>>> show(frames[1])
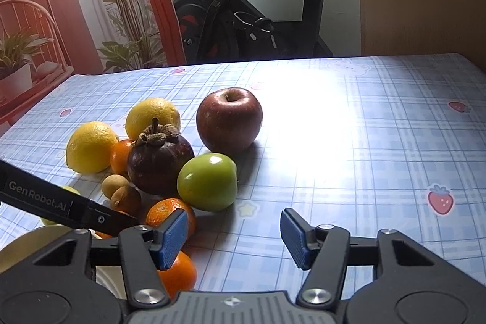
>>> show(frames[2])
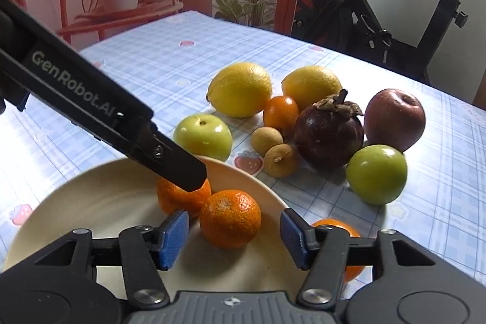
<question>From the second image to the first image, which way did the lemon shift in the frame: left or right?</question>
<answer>left</answer>
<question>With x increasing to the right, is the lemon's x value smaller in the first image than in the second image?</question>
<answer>yes</answer>
